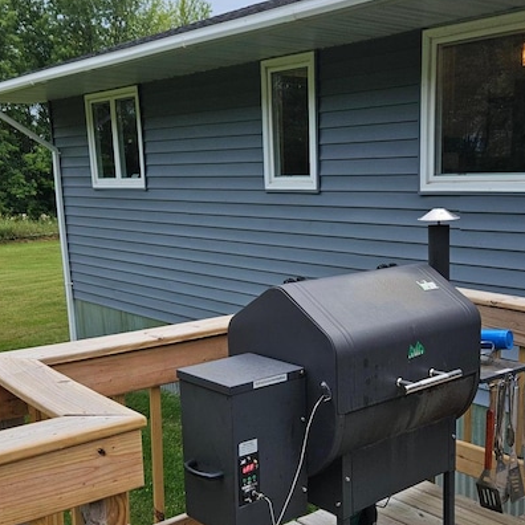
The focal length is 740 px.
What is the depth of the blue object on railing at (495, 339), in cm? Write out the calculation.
Opposite edges: (480, 339), (513, 340)
True size ≈ 11.4 cm
Size in the image = √((513 − 480)² + (340 − 339)²) = 33 px
Depth = focal length × true size ÷ size in the image = 740 × 11.4 ÷ 33 = 255.6 cm
